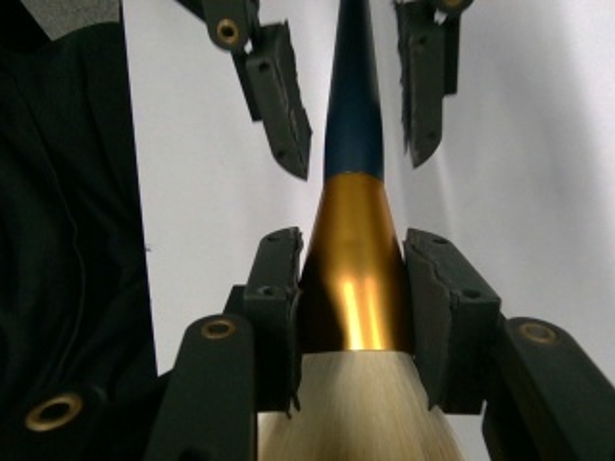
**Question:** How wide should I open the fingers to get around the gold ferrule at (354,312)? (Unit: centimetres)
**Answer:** 2.0 cm.

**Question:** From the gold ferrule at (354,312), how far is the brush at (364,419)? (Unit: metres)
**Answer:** 0.019 m.

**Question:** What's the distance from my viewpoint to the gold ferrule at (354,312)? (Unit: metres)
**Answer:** 0.078 m.

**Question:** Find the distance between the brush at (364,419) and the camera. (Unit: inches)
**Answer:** 2.6 in.

